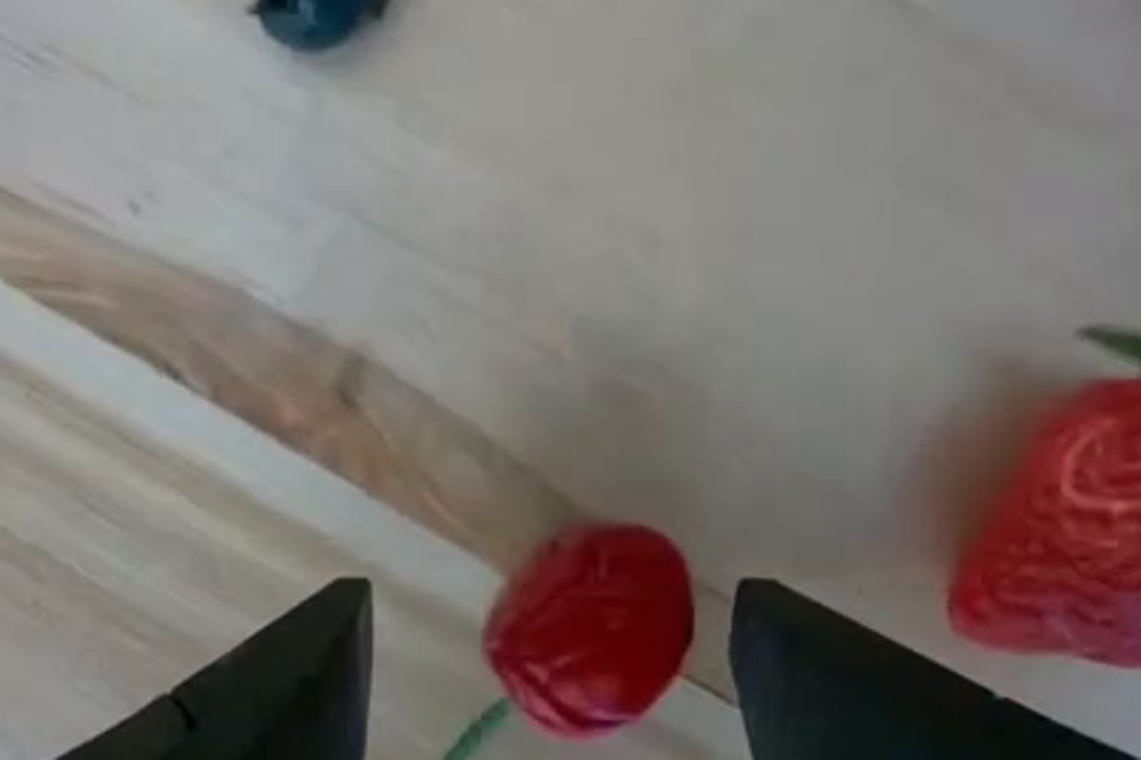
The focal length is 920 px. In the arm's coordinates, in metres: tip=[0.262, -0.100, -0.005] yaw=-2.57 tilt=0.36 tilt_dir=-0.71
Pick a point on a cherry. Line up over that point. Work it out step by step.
Cherry: pixel (593, 624)
Going straight down, the gripper lands at: (573, 627)
Error right in the image ≈ 0.003 m
Error up in the image ≈ 0.001 m
Image right, in the arm's axes = (cos(yaw), sin(yaw)) = (cos(-2.57), sin(-2.57)) = (-0.841, -0.541)
Image up, in the arm's axes = (-sin(yaw), cos(yaw)) = (0.541, -0.841)
Move = error right · image right + error up · image up = 0.003 · (-0.841, -0.541) + 0.001 · (0.541, -0.841) = (-0.002, -0.002) m
Target = tip + move = (0.262, -0.100) + (-0.002, -0.002) = (0.260, -0.102) m
Length of the move = √((-0.002)² + (-0.002)²) = 0.003 m
Lined up before moving (within 0.02 m)? 0.003 < 0.02, so yes
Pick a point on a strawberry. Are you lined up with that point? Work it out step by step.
Strawberry: pixel (1122, 525)
Going straight down, the gripper lands at: (573, 627)
Error right in the image ≈ 0.056 m
Error up in the image ≈ 0.013 m
Image right, in the arm's axes = (cos(yaw), sin(yaw)) = (cos(-2.57), sin(-2.57)) = (-0.841, -0.541)
Image up, in the arm's axes = (-sin(yaw), cos(yaw)) = (0.541, -0.841)
Move = error right · image right + error up · image up = 0.056 · (-0.841, -0.541) + 0.013 · (0.541, -0.841) = (-0.040, -0.041) m
Target = tip + move = (0.262, -0.100) + (-0.040, -0.041) = (0.222, -0.141) m
Length of the move = √((-0.040)² + (-0.041)²) = 0.057 m
Lined up (within 0.02 m)? 0.057 ≥ 0.02, so no
